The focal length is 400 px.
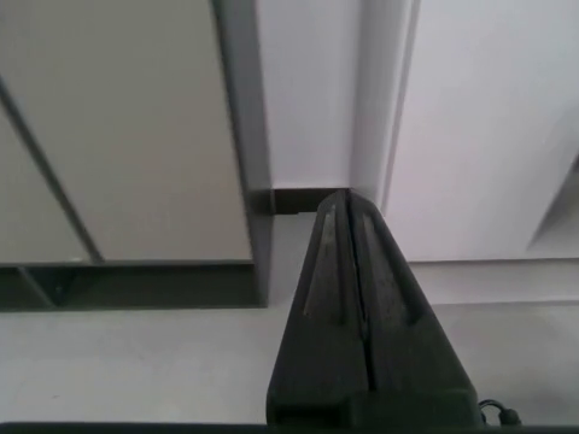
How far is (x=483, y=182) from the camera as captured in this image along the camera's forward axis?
0.55 metres

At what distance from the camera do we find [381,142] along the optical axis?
0.53 m

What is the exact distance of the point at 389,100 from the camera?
19.03 inches

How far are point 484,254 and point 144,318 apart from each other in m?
0.64

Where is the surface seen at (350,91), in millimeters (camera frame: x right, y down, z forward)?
(119, -244, 761)

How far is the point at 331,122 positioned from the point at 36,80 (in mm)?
505

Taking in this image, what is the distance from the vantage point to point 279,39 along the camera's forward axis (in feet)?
2.32

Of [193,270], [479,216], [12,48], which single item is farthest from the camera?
[193,270]

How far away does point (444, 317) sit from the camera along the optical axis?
2.440 feet

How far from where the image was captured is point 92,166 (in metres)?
0.55

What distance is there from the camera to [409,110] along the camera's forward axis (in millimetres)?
483

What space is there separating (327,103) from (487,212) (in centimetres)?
37.1

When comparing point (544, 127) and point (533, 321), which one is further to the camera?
point (533, 321)

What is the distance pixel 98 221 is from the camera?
62.2cm

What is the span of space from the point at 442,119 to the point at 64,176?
51.5cm

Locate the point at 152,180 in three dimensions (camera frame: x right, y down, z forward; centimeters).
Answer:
(-19.0, -5.1, 56.4)

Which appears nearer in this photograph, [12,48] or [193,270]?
[12,48]

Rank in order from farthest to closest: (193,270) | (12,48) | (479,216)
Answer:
(193,270)
(479,216)
(12,48)

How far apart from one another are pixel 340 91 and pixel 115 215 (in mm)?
461

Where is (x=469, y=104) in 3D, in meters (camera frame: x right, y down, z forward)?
(0.223, -0.139, 0.473)

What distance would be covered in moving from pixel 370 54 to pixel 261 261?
380 millimetres

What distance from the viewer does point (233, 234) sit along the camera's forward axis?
0.63m

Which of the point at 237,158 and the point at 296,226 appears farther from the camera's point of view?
the point at 296,226
